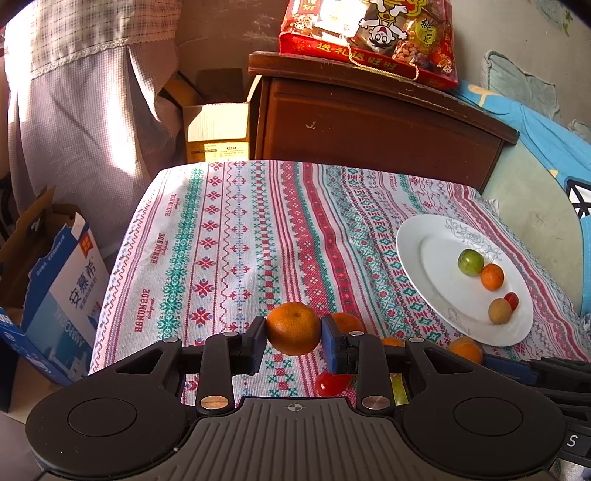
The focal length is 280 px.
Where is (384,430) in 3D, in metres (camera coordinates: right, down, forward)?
(0.019, 0.038, 0.050)

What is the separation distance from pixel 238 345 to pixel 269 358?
0.095 m

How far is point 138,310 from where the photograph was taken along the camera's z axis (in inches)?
7.58

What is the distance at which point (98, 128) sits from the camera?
33.5 cm

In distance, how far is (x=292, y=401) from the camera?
6.1 cm

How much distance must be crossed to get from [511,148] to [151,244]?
0.621 m

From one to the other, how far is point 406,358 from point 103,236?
0.563 m

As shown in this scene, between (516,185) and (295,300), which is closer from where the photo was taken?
(295,300)

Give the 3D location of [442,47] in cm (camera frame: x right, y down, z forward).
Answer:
(31.7, -45.4, 40.9)

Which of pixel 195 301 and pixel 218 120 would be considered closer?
pixel 195 301

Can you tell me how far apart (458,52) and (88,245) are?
107.6cm

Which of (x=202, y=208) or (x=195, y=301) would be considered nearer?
(x=195, y=301)

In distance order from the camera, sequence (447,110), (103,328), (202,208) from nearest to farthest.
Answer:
(103,328) < (202,208) < (447,110)

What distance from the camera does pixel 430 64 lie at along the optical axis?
447 mm

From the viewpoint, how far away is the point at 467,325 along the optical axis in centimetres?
21.8

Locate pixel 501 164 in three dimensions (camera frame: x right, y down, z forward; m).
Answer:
(0.417, -0.185, 0.425)

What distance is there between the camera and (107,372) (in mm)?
62

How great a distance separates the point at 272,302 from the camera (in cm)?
22.7

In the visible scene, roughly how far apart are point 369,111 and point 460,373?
383 mm

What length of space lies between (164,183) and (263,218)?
14.7 cm

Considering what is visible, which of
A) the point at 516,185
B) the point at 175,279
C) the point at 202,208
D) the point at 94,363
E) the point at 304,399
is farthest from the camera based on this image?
the point at 516,185

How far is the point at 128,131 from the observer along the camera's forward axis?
1.190 ft

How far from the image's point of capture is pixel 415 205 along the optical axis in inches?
15.25
